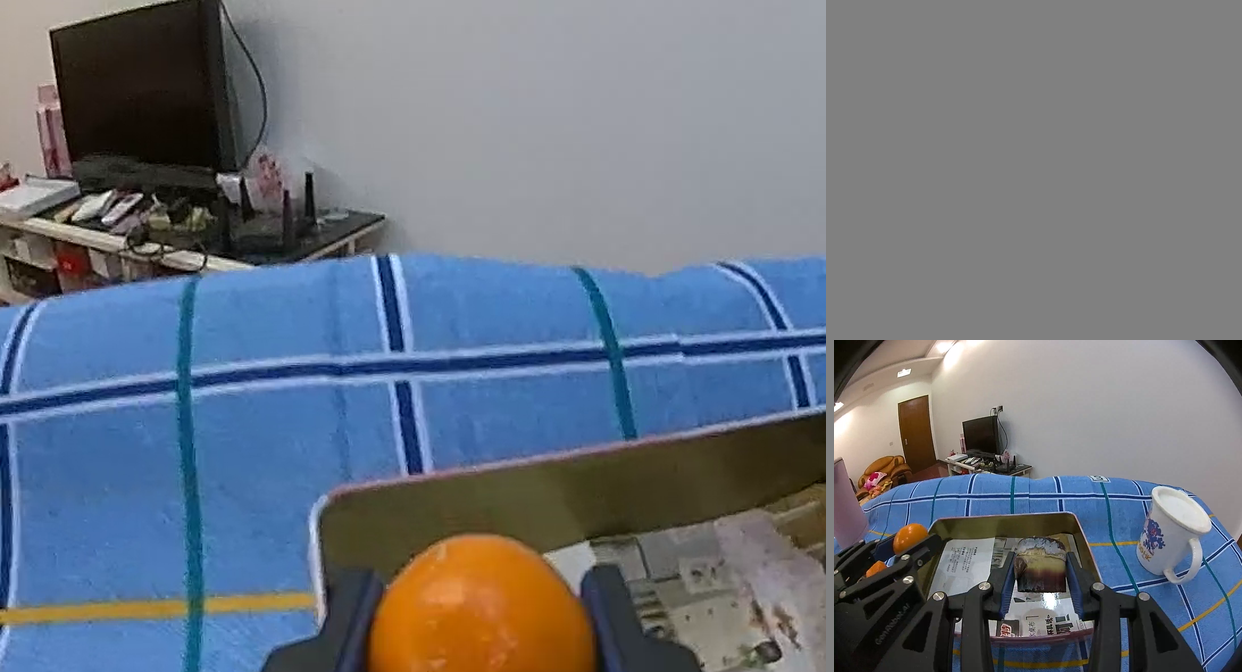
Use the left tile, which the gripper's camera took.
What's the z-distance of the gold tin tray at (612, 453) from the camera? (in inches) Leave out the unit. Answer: 8
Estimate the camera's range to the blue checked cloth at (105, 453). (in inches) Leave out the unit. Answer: 9
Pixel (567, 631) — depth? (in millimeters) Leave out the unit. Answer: 90
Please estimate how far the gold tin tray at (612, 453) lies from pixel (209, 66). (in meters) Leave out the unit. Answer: 1.55
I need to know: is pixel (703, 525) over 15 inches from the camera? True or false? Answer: false
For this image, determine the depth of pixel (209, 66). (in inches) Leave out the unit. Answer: 59
